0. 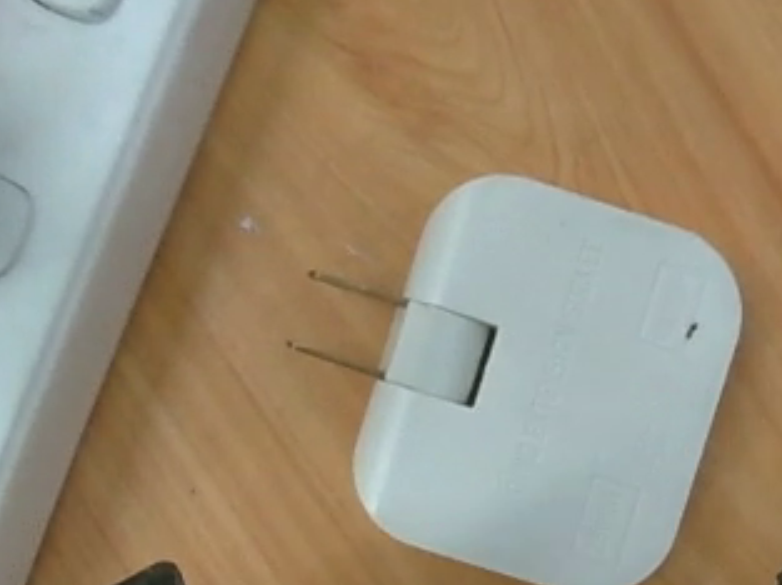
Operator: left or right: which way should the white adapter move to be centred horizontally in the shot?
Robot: left
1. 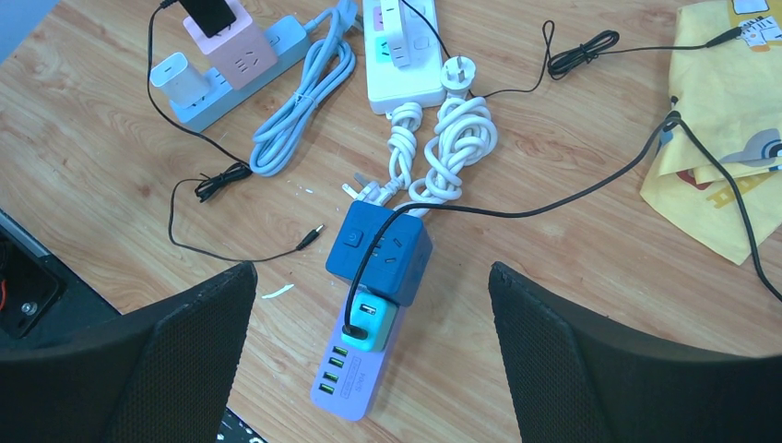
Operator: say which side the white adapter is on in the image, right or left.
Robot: left
